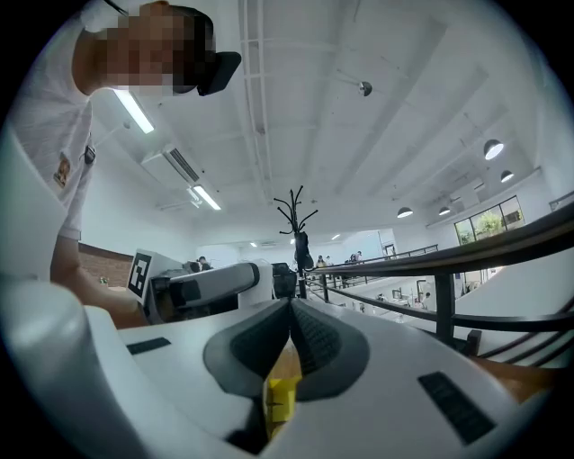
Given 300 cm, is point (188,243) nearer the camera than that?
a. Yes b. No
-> b
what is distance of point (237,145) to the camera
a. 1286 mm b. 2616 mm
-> b
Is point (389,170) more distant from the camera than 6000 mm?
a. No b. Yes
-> a
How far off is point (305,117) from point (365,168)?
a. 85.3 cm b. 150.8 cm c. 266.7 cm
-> c
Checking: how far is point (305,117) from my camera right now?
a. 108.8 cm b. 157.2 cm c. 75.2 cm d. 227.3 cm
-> d
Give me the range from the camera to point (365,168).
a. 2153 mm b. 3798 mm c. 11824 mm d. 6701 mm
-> b
